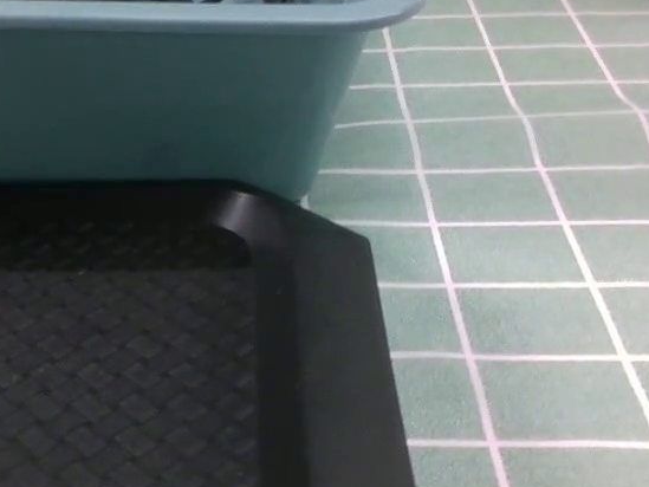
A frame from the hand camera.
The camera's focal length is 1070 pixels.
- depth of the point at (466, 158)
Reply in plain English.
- Roughly 47.3 cm.
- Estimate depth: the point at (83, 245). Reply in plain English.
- About 40.0 cm.
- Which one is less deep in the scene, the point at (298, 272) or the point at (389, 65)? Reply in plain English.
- The point at (298, 272) is closer.
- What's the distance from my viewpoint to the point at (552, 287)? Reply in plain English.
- Roughly 39.6 cm from the viewpoint.
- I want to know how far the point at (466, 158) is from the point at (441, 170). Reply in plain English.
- Roughly 1.6 cm.
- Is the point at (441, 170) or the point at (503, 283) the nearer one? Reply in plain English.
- The nearer one is the point at (503, 283).
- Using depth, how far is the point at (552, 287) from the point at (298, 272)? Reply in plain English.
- 10.0 cm
